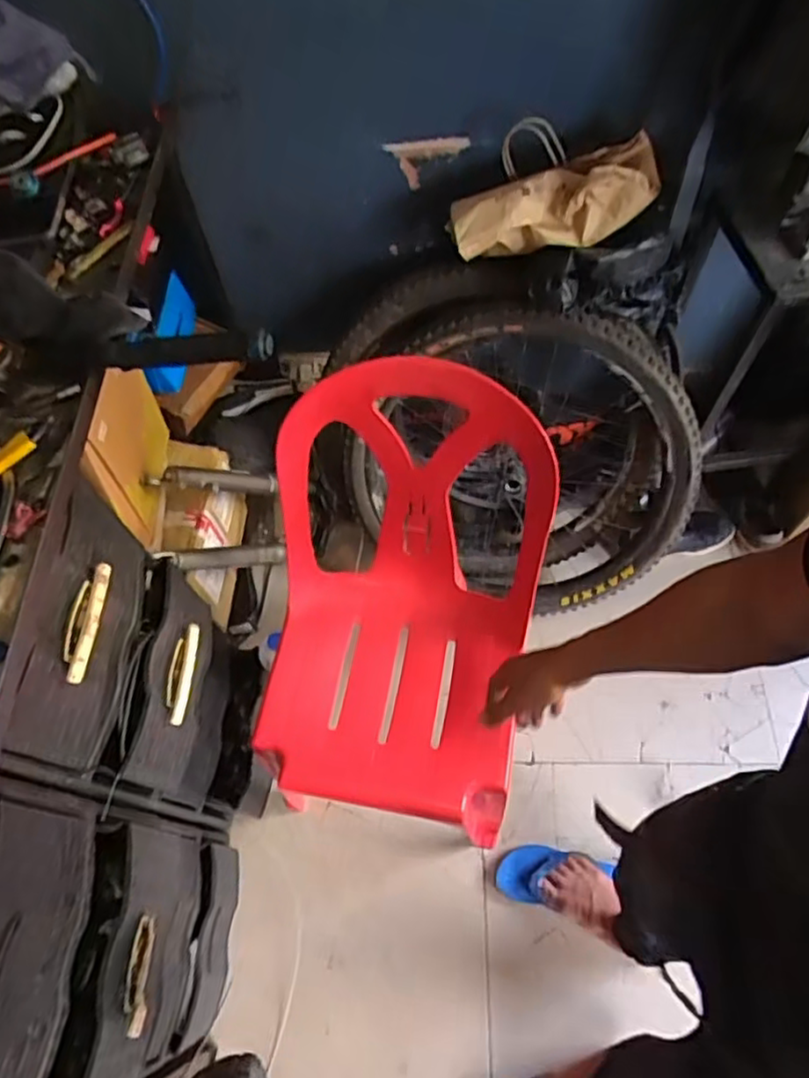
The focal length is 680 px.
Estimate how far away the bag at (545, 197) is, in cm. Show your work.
Edges: (456, 249), (658, 172)
Real span ≈ 33.2 cm
Span in pixels = √((658 − 456)² + (249 − 172)²) = 216 px
Distance from the camera = focal length × real span / span in pixels = 680 × 33.2 / 216 = 104.5 cm
